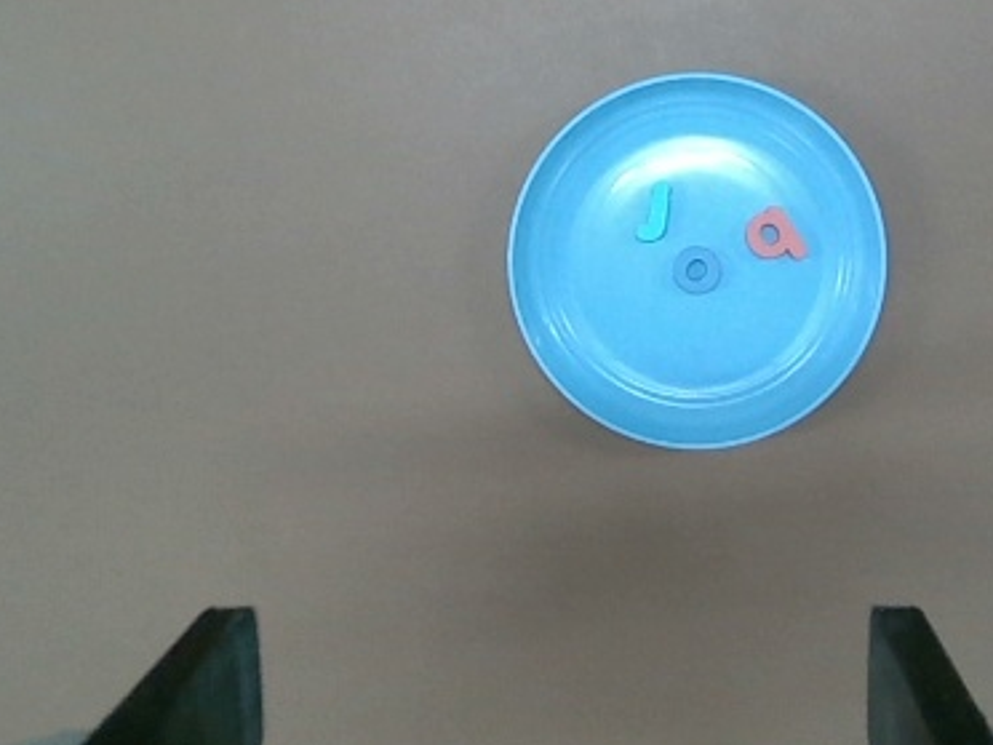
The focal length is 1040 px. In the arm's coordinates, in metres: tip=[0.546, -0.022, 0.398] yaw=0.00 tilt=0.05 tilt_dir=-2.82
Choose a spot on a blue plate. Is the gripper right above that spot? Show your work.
Blue plate: at (698, 228)
Spot straight below the gripper: (648, 278)
Error right in the picture ≈ 0.027 m
Error up in the picture ≈ 0.027 m
Picture right, in the arm's axes = (cos(yaw), sin(yaw)) = (cos(0.00), sin(0.00)) = (1.000, 0.000)
Picture up, in the arm's axes = (-sin(yaw), cos(yaw)) = (0.000, 1.000)
Move = error right · picture right + error up · picture up = 0.027 · (1.000, 0.000) + 0.027 · (0.000, 1.000) = (0.027, 0.027) m
Target = tip + move = (0.546, -0.022) + (0.027, 0.027) = (0.573, 0.005) m
Length of the move = √(0.027² + 0.027²) = 0.038 m
Lined up (within 0.02 m)? 0.038 ≥ 0.02, so no
